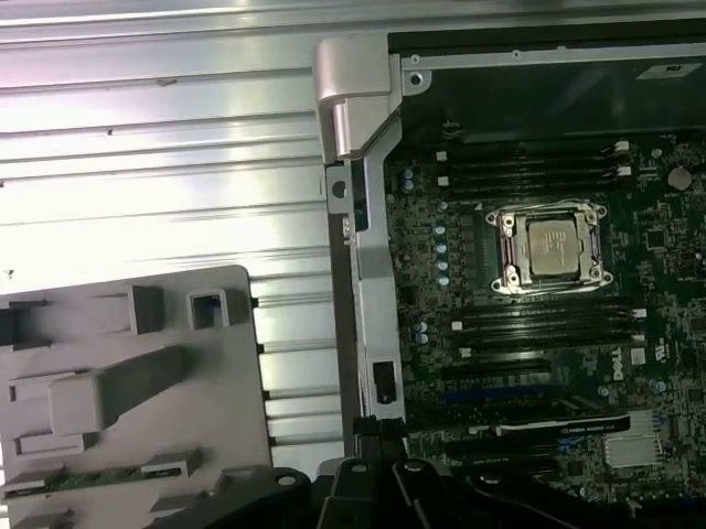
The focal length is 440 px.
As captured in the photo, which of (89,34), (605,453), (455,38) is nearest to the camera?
(455,38)

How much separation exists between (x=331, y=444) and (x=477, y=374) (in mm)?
136

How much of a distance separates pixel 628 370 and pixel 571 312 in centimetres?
6.9

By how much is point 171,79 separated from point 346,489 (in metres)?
0.385

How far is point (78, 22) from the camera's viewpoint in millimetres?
377

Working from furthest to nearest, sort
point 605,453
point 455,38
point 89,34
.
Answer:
point 89,34 > point 605,453 > point 455,38

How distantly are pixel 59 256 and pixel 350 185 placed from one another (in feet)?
0.958

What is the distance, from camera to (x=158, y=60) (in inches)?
14.86

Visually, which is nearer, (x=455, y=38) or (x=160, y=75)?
(x=455, y=38)

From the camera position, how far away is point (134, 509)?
35.5 centimetres

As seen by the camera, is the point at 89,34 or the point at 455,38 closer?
the point at 455,38

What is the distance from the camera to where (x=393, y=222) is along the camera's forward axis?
36.0cm

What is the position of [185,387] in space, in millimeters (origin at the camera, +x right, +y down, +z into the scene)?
(-139, 98, 361)

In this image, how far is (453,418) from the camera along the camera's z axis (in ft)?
0.995

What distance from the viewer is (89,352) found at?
1.179ft

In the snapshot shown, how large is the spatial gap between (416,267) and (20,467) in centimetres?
36.3

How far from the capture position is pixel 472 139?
36.0cm

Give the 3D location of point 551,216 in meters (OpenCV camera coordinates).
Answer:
(0.164, -0.044, 0.358)

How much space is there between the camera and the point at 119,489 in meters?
0.356

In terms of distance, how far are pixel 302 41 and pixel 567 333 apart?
1.104 feet

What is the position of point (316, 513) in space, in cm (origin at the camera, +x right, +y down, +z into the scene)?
(-0.9, 6.0, 10.6)

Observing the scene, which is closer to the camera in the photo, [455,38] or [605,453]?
[455,38]

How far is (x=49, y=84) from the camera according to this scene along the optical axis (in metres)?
0.375
